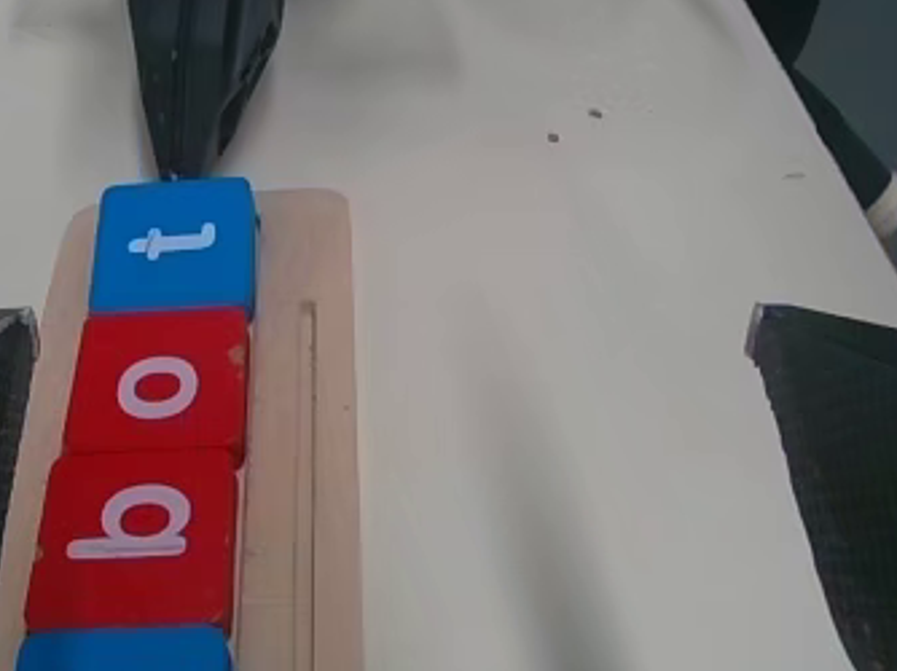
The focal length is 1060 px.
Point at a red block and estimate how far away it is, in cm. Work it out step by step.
Location: (138, 524)
Opposite edges: (38, 539), (234, 539)
Apparent span = 234 - 38 = 196 px
Physical span: about 3.1 cm
Distance = focal length * physical span / apparent span = 1060 * 3.1 / 196 = 16.8 cm
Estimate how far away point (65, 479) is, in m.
0.17
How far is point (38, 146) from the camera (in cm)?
25.2
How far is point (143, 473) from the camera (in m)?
0.17
